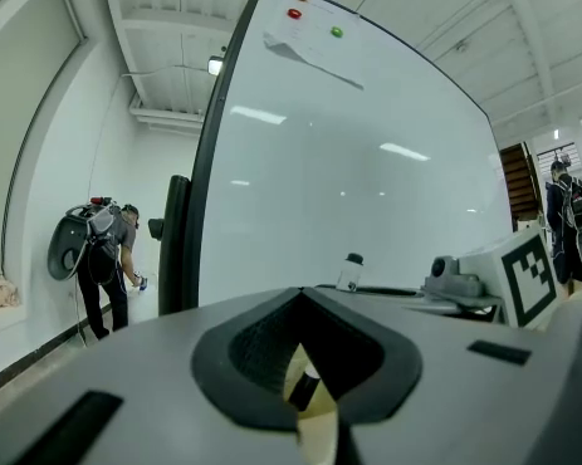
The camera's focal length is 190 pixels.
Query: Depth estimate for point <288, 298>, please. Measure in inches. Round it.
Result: Approx. 4 inches
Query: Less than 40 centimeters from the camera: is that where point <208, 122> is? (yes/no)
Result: Yes
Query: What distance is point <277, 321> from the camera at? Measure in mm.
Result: Approx. 90 millimeters
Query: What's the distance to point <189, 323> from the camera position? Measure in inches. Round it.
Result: Approx. 3 inches
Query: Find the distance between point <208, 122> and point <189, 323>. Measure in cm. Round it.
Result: Approx. 20 centimeters
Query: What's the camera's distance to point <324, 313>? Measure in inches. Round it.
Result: Approx. 3 inches
